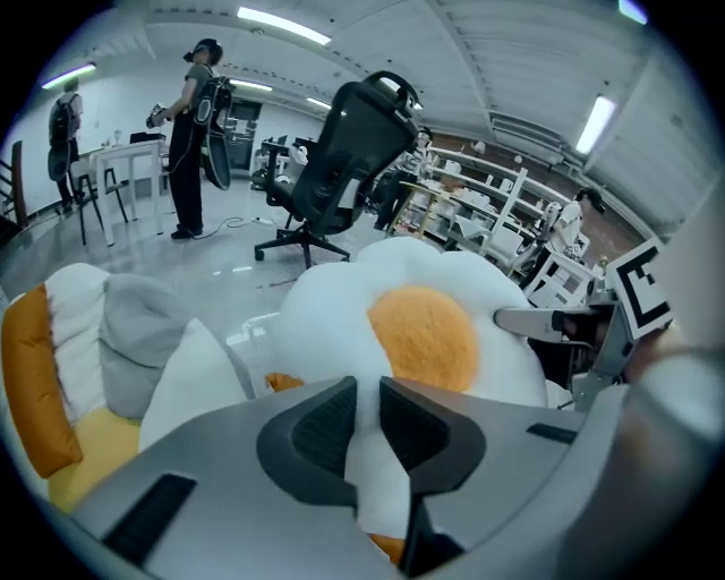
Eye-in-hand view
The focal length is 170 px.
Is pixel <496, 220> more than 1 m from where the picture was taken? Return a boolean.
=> true
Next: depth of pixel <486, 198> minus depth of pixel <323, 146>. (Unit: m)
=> 1.89 m
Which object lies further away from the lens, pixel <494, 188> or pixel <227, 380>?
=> pixel <494, 188>
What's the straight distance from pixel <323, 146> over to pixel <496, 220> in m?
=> 3.14 m
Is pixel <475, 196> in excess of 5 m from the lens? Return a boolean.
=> false
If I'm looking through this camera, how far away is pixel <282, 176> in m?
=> 2.55 m
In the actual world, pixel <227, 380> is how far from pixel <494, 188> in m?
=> 3.80 m
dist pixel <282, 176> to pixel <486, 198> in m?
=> 3.67 m
